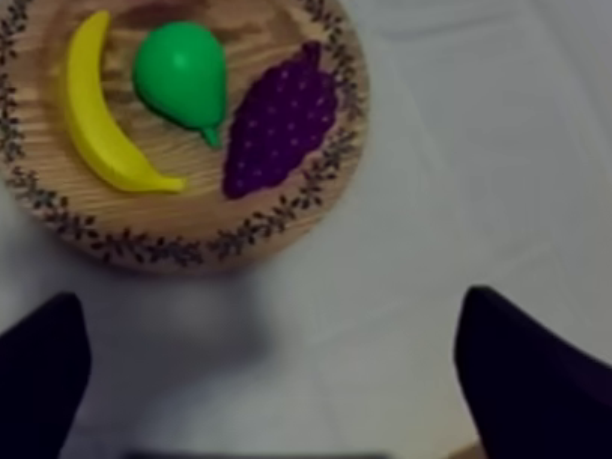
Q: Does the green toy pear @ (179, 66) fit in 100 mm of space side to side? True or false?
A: true
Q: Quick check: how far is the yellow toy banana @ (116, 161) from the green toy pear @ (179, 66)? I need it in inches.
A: 3.0 in
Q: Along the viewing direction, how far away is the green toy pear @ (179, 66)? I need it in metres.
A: 0.383 m
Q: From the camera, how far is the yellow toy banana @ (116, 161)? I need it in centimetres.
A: 37.1 cm
